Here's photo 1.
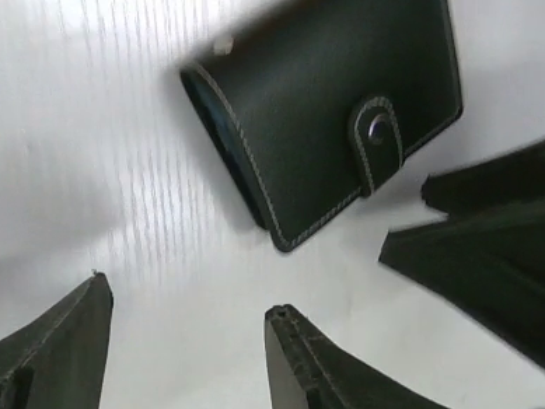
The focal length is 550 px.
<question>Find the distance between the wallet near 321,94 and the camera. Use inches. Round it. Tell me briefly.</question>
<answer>Roughly 8 inches.</answer>
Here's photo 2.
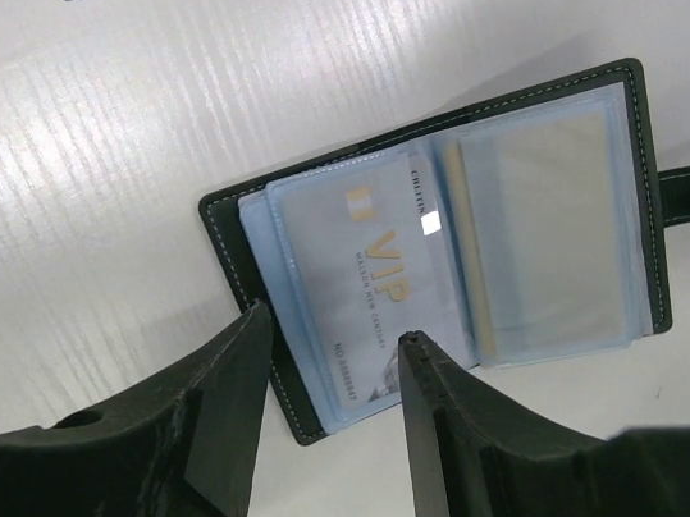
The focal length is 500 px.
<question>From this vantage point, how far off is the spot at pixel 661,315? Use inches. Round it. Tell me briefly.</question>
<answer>It's about 7 inches away.</answer>
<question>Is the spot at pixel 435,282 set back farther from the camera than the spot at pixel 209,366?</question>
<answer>yes</answer>
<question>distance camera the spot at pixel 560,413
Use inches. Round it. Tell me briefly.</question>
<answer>Depth: 9 inches.</answer>
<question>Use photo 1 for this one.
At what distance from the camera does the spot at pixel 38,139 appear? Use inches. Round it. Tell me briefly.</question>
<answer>Depth: 6 inches.</answer>
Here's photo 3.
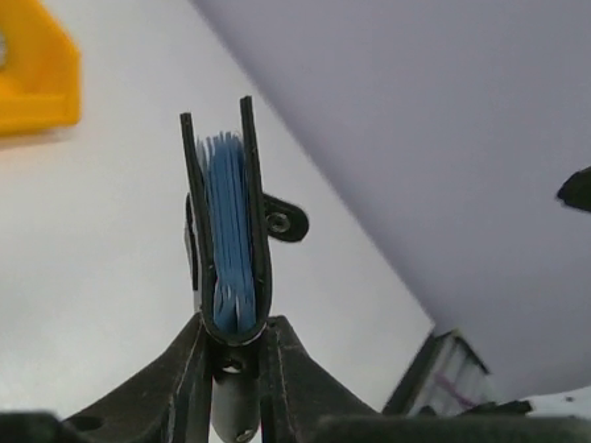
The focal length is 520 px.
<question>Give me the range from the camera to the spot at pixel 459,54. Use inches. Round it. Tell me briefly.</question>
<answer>Depth: 29 inches.</answer>
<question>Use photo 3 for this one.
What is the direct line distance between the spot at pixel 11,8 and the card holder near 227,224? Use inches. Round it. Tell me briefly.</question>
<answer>Close to 19 inches.</answer>
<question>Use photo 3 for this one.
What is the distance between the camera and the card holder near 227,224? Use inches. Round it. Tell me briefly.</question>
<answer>The card holder near 227,224 sits about 5 inches away.</answer>
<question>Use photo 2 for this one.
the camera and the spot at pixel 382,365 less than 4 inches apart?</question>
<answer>no</answer>
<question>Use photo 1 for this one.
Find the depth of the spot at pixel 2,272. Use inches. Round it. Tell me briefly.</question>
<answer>About 6 inches.</answer>
